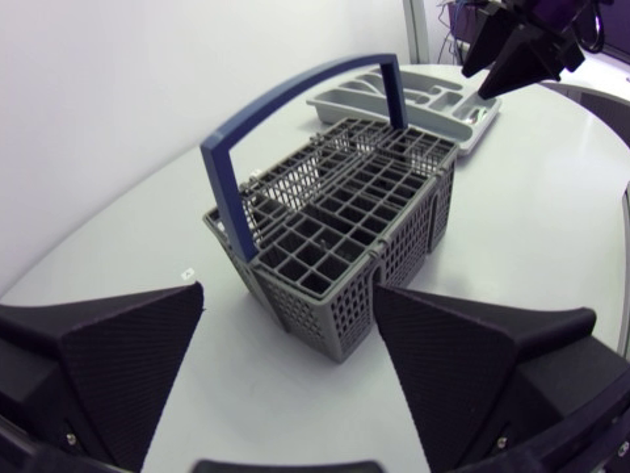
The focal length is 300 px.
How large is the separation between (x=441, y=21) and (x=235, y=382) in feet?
5.825

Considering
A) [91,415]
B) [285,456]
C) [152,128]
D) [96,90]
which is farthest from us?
[152,128]

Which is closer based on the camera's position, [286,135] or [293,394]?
[293,394]

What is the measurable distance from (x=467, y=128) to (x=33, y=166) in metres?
0.866

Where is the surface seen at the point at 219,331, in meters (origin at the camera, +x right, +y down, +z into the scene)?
(-0.103, 0.107, 0.305)

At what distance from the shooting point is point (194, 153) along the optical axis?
645 millimetres

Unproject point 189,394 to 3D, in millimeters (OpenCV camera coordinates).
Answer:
(-123, 164, 254)

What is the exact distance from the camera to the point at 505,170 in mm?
403

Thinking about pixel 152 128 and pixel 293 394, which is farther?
pixel 152 128

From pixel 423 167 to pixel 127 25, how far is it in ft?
2.157

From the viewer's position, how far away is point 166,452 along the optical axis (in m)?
0.206

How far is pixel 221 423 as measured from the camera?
0.230m

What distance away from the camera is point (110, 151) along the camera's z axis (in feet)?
1.756

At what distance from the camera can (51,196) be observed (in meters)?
0.461

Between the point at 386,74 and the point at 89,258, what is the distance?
56.1 cm

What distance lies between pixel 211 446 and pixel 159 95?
0.683 m

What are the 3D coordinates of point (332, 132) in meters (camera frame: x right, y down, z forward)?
(0.021, -0.117, 0.322)

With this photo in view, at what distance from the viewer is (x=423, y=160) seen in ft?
0.842

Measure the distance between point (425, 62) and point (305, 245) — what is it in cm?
99.7

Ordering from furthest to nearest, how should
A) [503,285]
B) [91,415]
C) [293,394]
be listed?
1. [503,285]
2. [293,394]
3. [91,415]

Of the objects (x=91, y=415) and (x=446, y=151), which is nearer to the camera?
(x=91, y=415)

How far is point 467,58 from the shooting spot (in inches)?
9.40

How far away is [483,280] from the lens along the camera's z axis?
0.945 ft
